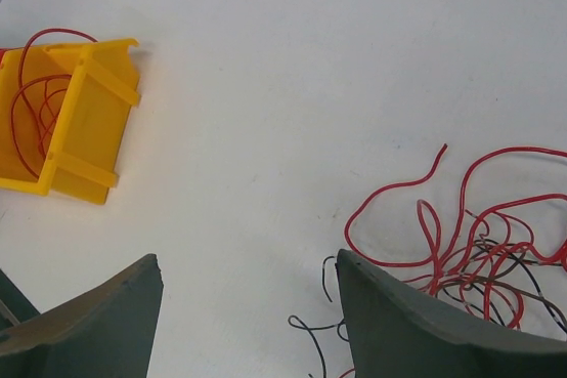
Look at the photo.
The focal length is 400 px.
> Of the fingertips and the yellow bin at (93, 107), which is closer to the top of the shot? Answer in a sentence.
The yellow bin at (93, 107) is nearer the top of the shot than the fingertips.
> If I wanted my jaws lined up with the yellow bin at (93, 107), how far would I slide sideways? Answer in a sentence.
The TCP must translate sideways to align with the yellow bin, by 5.7 in left.
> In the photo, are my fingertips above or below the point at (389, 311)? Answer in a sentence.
In the photo, the fingertips are above the point at (389, 311).
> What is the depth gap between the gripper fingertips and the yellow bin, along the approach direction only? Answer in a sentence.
In the pointing direction, the distance still to close between the jaws and the yellow bin is 9.0 in.
